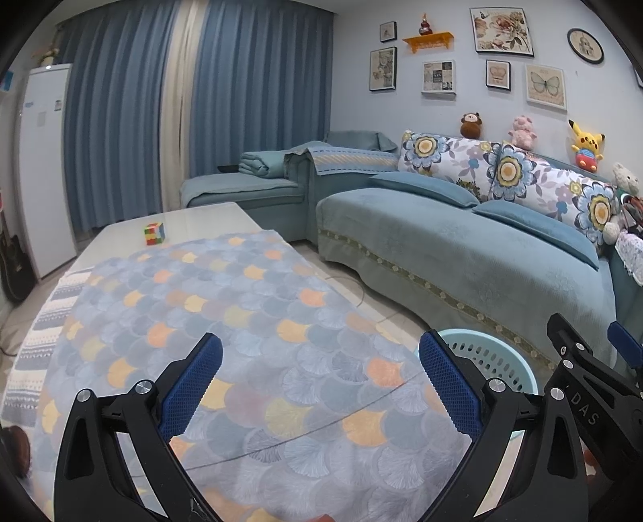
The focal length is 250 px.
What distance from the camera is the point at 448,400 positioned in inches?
3.04

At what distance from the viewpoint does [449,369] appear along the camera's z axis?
8.0cm

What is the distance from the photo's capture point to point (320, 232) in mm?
1406

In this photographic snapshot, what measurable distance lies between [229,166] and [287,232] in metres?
0.874

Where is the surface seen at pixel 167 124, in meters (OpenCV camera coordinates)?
(-1.354, -1.241, 1.594)

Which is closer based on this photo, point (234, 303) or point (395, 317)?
point (234, 303)

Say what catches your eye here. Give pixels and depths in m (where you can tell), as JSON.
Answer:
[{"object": "cloth-covered table", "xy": [240, 321], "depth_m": 0.359}, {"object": "colour cube", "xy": [154, 234], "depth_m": 0.634}, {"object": "white fridge", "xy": [40, 169]}]

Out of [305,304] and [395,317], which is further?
[395,317]

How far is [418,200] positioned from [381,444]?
3.568 feet

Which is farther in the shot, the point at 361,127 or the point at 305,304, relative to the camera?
the point at 361,127

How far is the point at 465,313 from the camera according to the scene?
2.428ft

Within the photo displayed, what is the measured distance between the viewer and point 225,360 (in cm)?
28.6

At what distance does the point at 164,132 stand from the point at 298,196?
1.455m

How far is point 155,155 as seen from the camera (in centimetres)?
164.0

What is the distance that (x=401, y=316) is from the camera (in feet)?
3.313

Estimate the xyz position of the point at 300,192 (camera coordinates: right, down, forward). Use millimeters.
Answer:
(-130, -445, 1459)

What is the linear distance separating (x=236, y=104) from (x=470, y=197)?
6.907 ft

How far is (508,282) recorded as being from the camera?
593 mm
